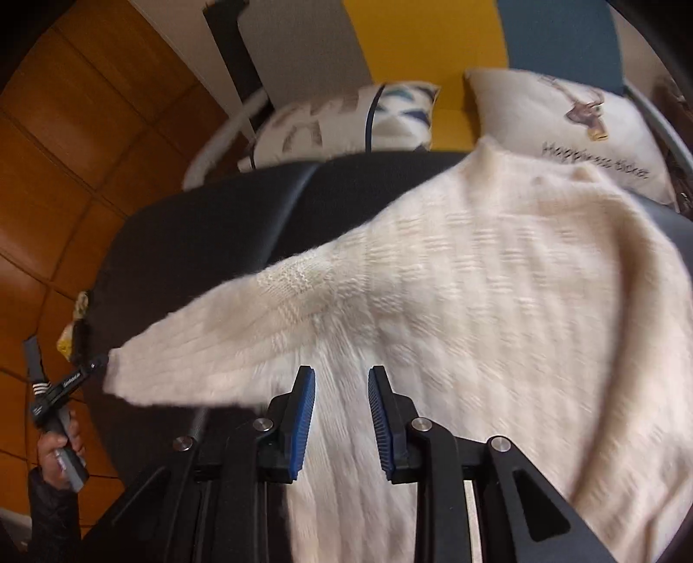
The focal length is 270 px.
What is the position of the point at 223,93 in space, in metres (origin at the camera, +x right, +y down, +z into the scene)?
(-0.589, -1.039, 0.934)

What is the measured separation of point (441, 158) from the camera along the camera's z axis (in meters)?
0.240

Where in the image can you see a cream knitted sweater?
(498, 303)

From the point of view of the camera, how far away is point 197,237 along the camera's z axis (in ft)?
1.169

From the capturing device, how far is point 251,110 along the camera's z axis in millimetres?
652

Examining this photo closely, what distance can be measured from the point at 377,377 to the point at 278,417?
0.133ft

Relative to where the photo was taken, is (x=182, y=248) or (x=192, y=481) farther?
(x=182, y=248)

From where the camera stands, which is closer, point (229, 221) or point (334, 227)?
point (334, 227)

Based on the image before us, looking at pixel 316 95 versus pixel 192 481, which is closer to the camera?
pixel 192 481

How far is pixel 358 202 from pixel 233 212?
18.9 centimetres

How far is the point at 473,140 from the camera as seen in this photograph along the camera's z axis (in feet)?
1.562

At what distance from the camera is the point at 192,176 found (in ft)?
1.889

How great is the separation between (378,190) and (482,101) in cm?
46.4

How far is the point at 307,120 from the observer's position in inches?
21.64

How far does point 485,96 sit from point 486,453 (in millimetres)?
662

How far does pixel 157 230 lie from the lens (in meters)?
0.458

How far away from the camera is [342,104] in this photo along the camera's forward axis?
526 millimetres

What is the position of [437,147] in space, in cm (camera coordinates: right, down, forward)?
(21.6, -34.3, 49.8)
